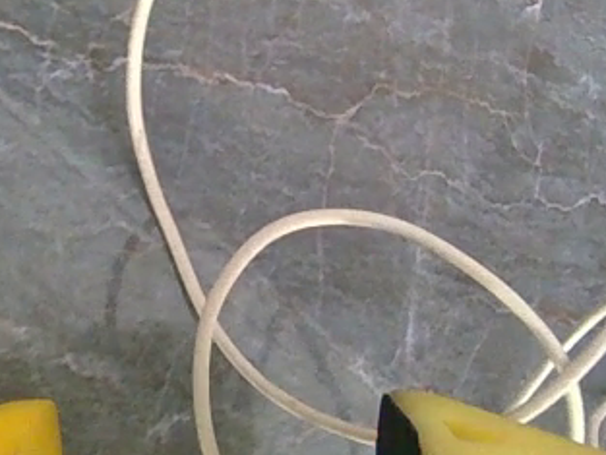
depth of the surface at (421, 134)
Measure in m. ~0.127 metres
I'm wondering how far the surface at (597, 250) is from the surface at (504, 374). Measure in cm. ~3.1 centimetres
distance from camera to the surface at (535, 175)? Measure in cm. ~14.1 centimetres
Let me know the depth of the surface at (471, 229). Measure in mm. ~133 millimetres
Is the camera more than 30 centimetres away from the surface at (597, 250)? no
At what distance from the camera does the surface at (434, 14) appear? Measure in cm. ~12.8 centimetres
